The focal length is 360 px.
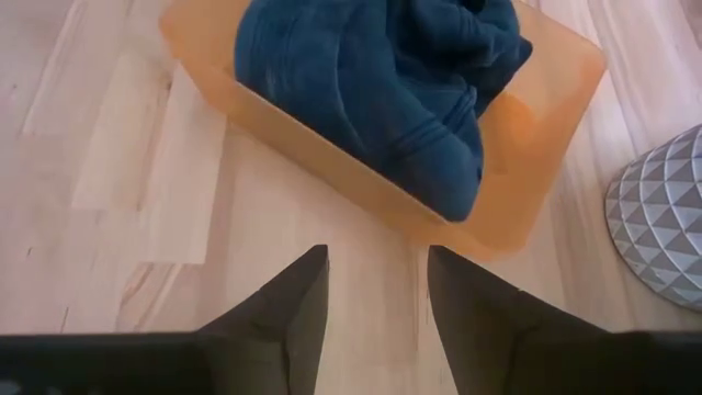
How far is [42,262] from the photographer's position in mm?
221

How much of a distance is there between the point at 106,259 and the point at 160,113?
112 mm

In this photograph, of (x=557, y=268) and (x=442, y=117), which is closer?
(x=442, y=117)

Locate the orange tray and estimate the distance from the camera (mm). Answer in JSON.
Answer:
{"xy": [548, 89], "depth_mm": 312}

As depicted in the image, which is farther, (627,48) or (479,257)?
(627,48)

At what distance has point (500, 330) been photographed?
66 millimetres

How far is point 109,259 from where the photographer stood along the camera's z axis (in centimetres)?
22.6

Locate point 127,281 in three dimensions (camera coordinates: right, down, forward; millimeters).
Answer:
(-141, 52, 223)

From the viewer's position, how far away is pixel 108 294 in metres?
0.219

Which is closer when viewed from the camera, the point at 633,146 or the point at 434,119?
the point at 434,119

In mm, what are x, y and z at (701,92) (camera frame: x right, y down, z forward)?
(343, -104, 345)

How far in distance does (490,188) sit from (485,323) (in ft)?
0.733

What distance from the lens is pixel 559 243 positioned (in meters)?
0.268

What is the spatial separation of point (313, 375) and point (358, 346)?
6.08 inches

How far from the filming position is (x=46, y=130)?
0.828ft

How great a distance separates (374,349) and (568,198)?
19.5 centimetres

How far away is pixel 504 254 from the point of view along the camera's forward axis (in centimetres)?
25.9

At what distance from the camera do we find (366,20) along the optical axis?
21.7 cm

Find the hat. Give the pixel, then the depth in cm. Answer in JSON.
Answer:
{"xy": [373, 76], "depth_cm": 21.1}
